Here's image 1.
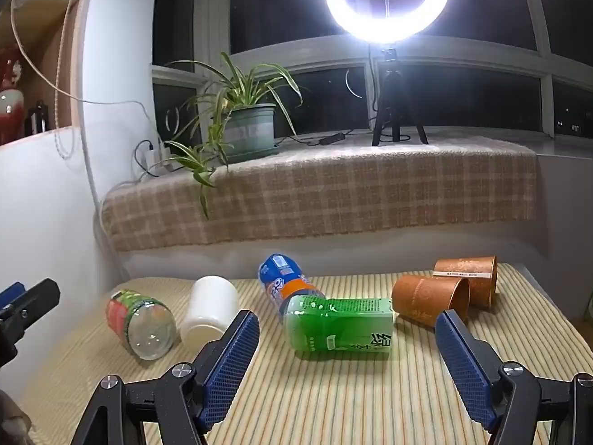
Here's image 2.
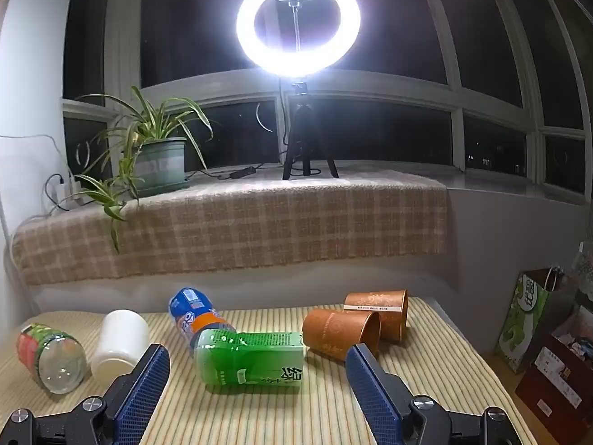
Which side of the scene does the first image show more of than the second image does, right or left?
left
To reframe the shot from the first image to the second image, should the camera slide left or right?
right
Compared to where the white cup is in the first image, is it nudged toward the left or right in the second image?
left
